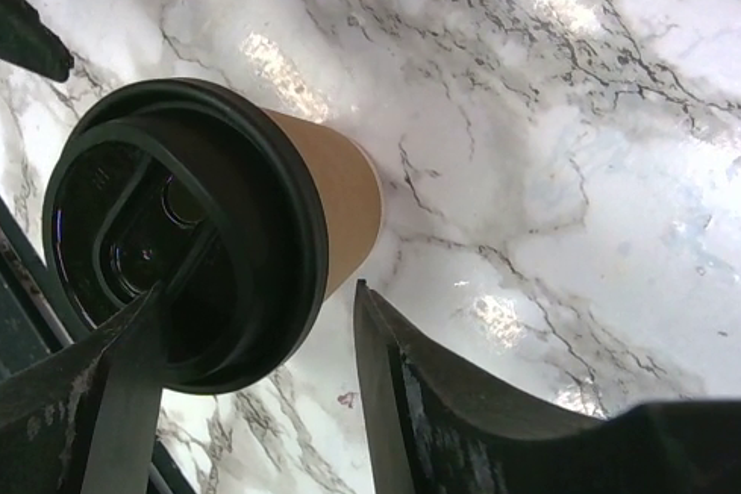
How far is the black lid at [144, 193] from where the fingertips are? Report lengths in centimeters. Answer: approx 4.1 centimetres
